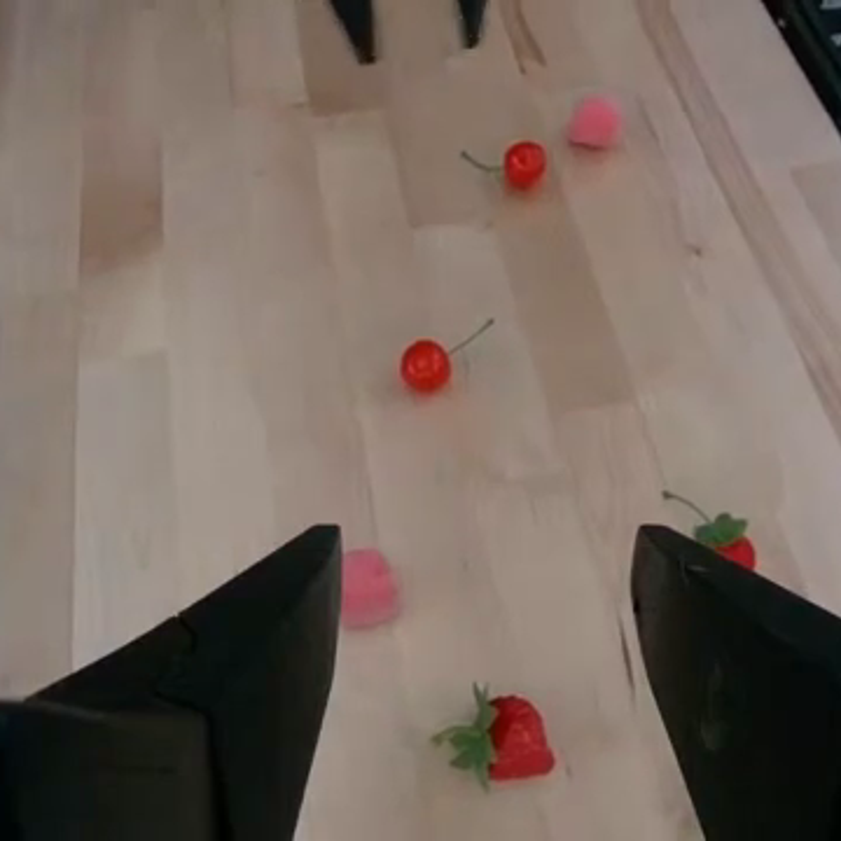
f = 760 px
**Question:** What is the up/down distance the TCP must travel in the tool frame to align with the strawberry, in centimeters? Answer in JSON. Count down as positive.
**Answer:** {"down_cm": 15.6}

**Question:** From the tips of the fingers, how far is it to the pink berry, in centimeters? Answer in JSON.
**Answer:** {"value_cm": 21.9}

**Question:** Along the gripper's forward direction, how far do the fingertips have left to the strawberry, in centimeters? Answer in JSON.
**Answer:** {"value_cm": 13.8}

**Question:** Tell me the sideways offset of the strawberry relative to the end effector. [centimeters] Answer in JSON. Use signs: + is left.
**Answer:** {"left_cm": -2.4}

